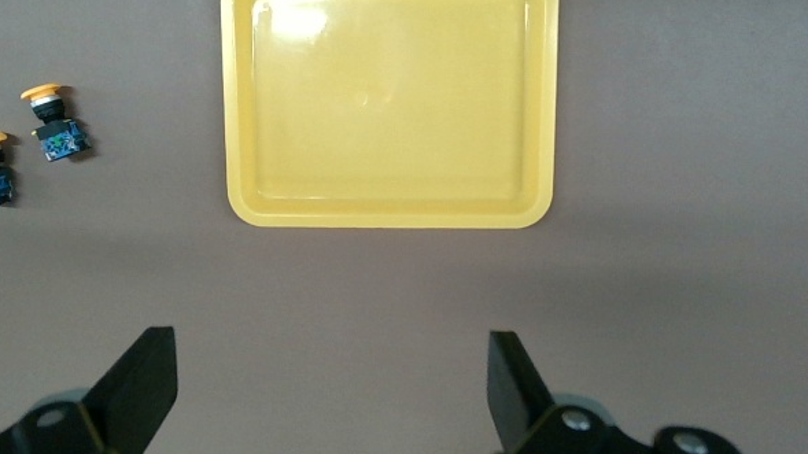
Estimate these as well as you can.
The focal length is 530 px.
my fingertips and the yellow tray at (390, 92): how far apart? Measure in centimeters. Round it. 41cm.
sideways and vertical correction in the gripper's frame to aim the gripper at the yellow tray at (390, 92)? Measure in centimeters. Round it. Right by 3cm, then up by 7cm.
